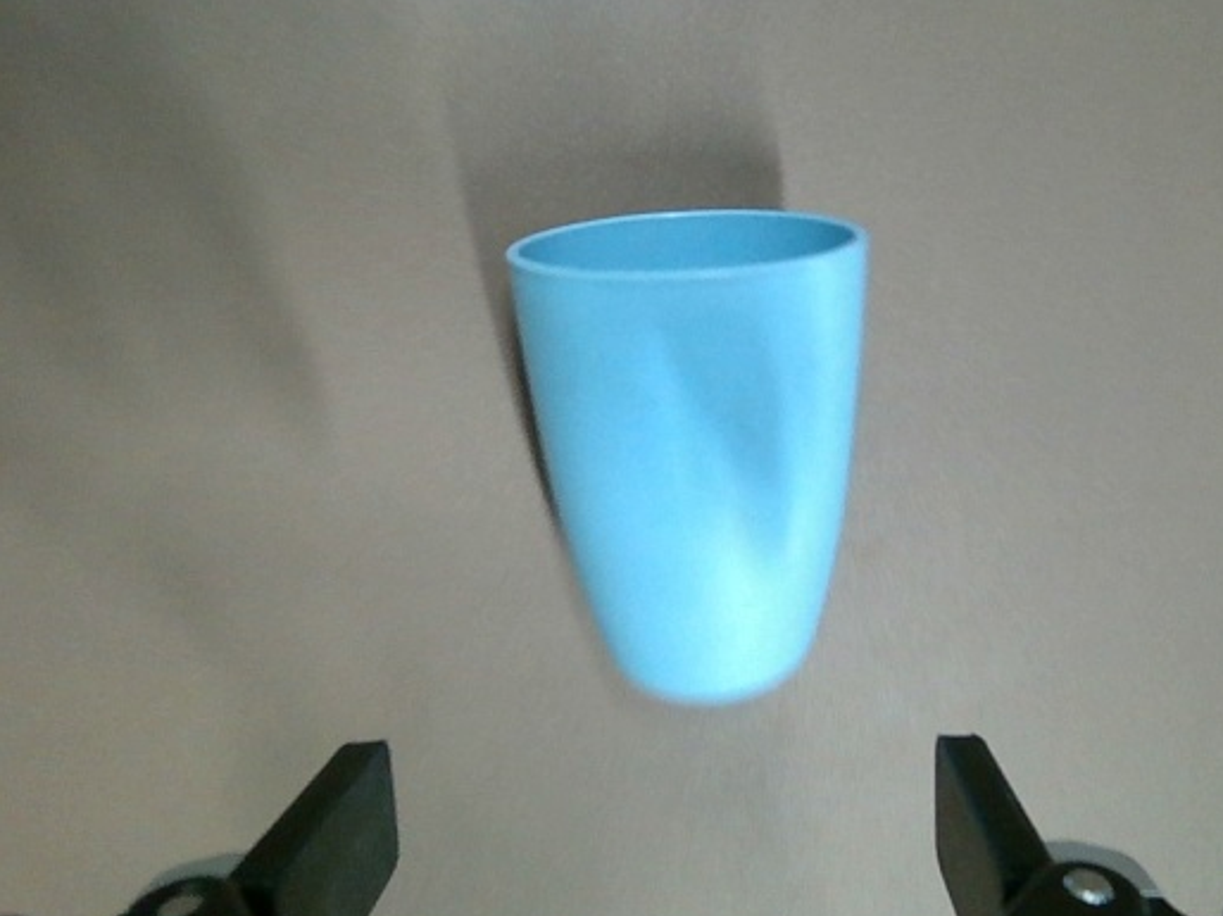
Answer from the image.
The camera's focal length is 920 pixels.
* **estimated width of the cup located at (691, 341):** 3.0 inches
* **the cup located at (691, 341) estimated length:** 5.0 inches
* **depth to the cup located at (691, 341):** 7.8 inches
